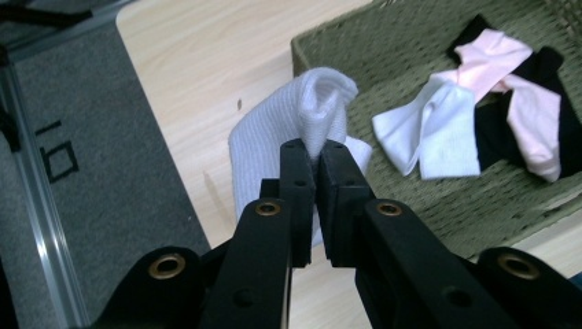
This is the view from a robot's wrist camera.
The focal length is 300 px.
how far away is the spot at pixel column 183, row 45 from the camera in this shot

About 42.7 cm.

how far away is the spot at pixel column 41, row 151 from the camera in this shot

About 107.6 cm.

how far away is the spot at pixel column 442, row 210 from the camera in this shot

About 36.8 cm.

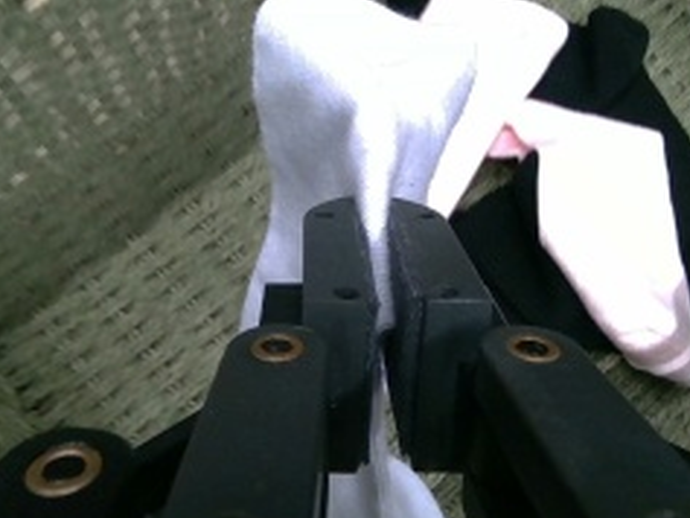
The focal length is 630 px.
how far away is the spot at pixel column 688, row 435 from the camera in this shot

About 25.1 cm.

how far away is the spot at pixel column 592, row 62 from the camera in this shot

About 30.6 cm.

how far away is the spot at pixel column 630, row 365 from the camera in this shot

About 29.0 cm.

